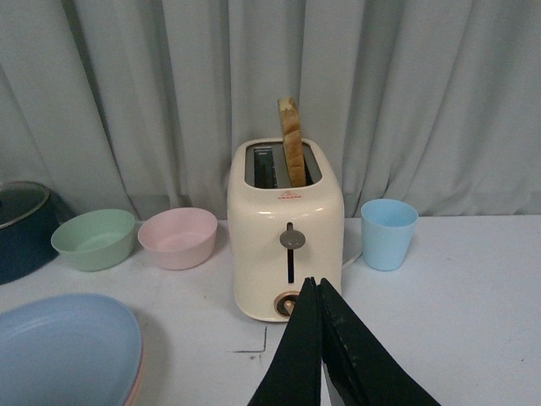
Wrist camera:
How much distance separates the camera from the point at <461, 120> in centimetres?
The photo places the point at <461, 120> at a depth of 48.4 cm.
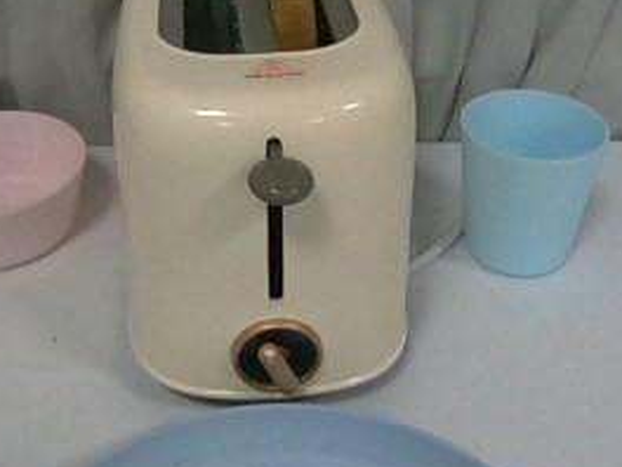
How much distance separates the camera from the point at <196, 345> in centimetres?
The photo places the point at <196, 345> at a depth of 40.2 cm.
